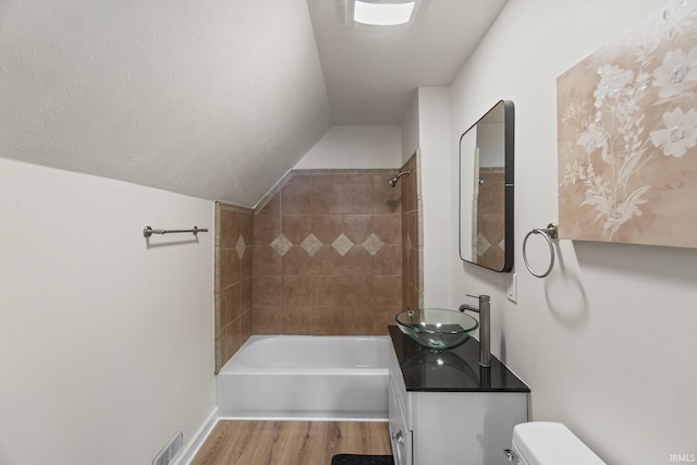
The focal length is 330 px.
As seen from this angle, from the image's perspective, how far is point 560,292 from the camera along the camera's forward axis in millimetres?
1136

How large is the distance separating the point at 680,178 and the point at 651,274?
0.78 feet

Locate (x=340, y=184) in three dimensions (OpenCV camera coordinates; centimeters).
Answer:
(-8, -48, 326)

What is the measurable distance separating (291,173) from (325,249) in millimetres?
830

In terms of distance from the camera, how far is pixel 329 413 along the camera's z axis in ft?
7.95

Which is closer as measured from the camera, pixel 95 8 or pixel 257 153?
pixel 95 8

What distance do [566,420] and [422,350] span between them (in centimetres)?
76

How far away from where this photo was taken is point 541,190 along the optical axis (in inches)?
49.1

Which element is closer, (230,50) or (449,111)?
(230,50)

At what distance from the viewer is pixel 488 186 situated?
5.54ft

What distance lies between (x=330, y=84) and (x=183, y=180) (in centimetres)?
125

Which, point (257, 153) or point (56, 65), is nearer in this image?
point (56, 65)

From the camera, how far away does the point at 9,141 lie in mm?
898

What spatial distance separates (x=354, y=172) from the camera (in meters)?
3.25

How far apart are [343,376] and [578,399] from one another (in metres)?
1.67

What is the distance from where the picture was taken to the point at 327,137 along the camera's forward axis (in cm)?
326

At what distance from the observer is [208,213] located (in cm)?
230

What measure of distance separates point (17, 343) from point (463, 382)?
1554mm

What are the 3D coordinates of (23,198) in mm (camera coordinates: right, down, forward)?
(-980, -102, 984)

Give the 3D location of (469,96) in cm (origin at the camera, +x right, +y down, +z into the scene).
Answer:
(75, -84, 201)

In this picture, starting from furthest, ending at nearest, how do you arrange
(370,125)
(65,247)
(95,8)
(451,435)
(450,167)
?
(370,125)
(450,167)
(451,435)
(65,247)
(95,8)

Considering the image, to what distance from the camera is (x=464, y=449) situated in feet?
4.39

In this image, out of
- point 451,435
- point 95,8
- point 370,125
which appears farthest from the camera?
point 370,125
